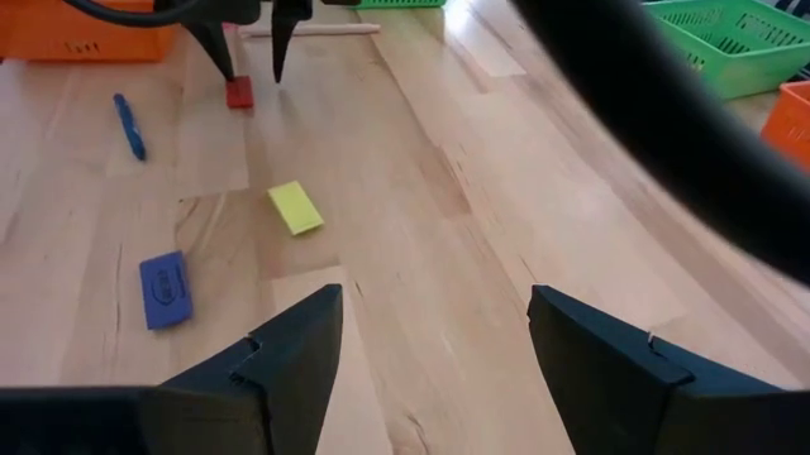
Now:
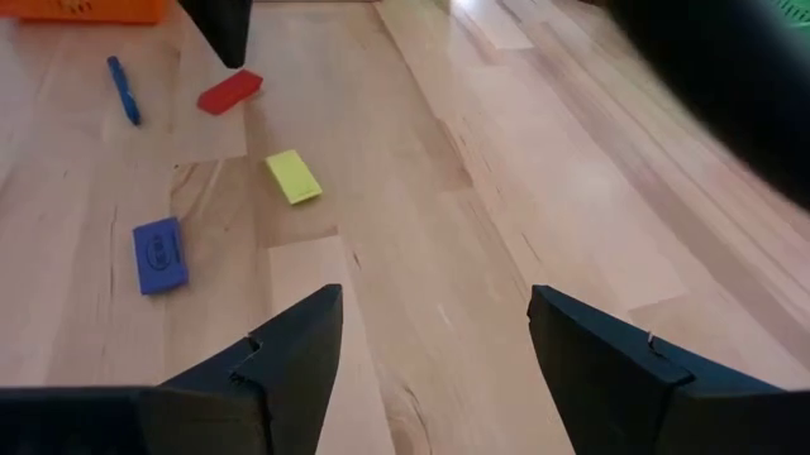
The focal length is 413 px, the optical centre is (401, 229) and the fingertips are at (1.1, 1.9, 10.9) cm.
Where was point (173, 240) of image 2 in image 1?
[178, 274]
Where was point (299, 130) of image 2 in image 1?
[300, 162]
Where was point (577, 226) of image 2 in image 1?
[575, 250]
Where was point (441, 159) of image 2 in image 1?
[438, 187]
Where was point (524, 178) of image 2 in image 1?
[521, 204]
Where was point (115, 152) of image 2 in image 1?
[120, 188]
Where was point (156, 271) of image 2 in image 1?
[162, 305]
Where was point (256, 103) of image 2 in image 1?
[258, 135]
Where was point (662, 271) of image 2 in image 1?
[660, 292]
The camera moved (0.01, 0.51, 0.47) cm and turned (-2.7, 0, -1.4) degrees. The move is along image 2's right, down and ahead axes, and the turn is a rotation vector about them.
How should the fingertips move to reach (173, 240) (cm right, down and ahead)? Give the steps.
In image 1: (178, 274)
Lens distortion: small
With the camera's turn undone = (178, 274) rotated by (2.7, 0, 1.4) degrees = (178, 249)
Disparity in y = 249 − 240 = 9 px, too small to triangulate
Depth by eye ≈ 21.8 cm
Right of the camera ≈ -12.2 cm
Down from the camera ≈ 0.6 cm
Offset = (right, down, depth) − fingertips = (-12.2, 0.6, 21.8) − (1.1, 1.9, 10.9) = (-13.3, -1.3, 10.9) cm
Between the fingers? no
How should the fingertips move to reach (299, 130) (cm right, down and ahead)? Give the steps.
In image 1: (300, 162)
Lens distortion: small
With the camera's turn undone = (300, 162) rotated by (2.7, 0, 1.4) degrees = (301, 139)
Disparity in y = 139 − 130 = 9 px, too small to triangulate
Depth by eye ≈ 29.1 cm
Right of the camera = (x − centre x) × depth / focal length = (299 − 401) × 29.1 / 413 = -7.2 cm
Down from the camera = (y − centre y) × depth / focal length = (130 − 229) × 29.1 / 413 = -7.0 cm
Offset = (right, down, depth) − fingertips = (-7.2, -7.0, 29.1) − (1.1, 1.9, 10.9) = (-8.3, -8.9, 18.2) cm
Between the fingers? no
